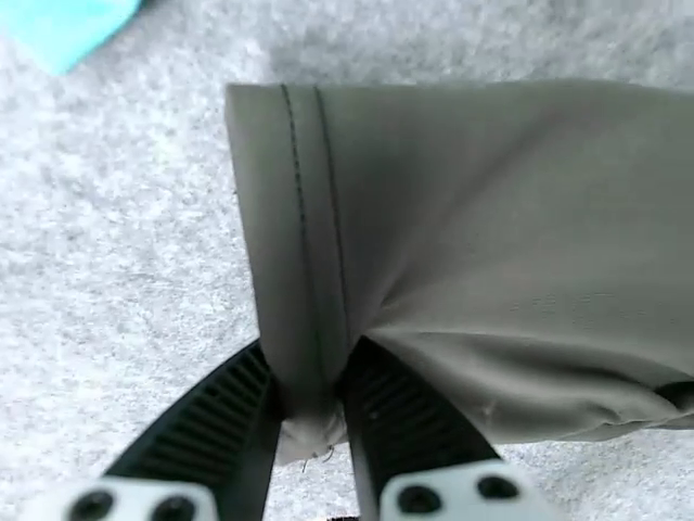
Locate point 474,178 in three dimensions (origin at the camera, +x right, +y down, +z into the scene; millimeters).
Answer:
(36, -20, 127)

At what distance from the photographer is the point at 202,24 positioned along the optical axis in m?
0.11

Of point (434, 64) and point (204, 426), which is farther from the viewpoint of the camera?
point (434, 64)

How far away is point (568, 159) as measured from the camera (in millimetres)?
126

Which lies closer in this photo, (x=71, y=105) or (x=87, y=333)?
(x=71, y=105)

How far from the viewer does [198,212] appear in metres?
0.14

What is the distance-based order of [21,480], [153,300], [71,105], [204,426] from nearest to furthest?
[204,426] → [71,105] → [153,300] → [21,480]

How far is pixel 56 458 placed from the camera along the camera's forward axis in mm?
192

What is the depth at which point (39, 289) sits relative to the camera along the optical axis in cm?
14.4

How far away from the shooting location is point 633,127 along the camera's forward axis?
0.12 metres

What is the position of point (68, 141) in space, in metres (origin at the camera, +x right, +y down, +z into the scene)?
(-0.064, -0.027, 0.119)

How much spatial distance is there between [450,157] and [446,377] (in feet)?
0.28

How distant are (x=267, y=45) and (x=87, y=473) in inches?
7.24

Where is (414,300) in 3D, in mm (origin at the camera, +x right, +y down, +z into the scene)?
(24, 13, 146)

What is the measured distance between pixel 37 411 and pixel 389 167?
151 mm

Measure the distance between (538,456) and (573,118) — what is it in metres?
0.17

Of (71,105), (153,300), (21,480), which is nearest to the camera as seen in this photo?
(71,105)

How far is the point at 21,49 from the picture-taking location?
10.6cm

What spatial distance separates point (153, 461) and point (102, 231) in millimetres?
74

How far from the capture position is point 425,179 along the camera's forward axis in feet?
0.41

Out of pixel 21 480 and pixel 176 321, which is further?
pixel 21 480

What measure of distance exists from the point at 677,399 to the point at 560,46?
0.15 meters

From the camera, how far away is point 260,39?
0.11 metres
